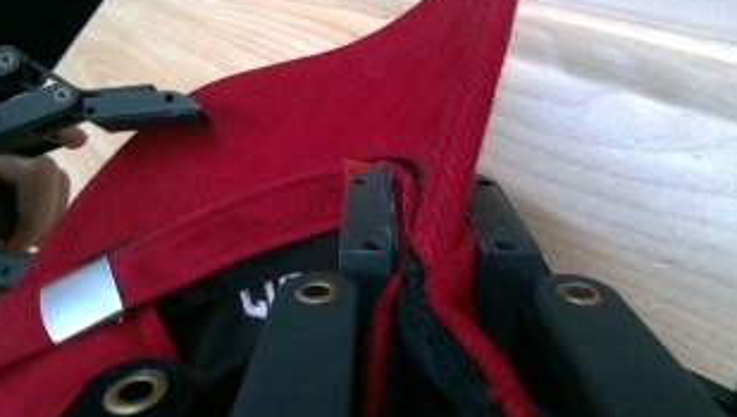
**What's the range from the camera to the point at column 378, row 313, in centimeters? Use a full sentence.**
The z-distance from the camera to the point at column 378, row 313 is 7.5 centimeters.

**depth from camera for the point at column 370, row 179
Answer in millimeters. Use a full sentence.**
From where the picture was taken, the point at column 370, row 179 is about 106 millimeters away.

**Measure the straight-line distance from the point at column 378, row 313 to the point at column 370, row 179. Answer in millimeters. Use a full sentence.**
Measured in 3D, the distance from the point at column 378, row 313 to the point at column 370, row 179 is 37 millimeters.

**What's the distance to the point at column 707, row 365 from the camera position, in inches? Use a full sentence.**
Seen from the camera, the point at column 707, row 365 lies at a depth of 6.7 inches.

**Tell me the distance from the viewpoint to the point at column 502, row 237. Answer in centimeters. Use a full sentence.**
Seen from the camera, the point at column 502, row 237 lies at a depth of 8.3 centimeters.

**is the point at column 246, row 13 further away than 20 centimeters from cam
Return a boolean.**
true

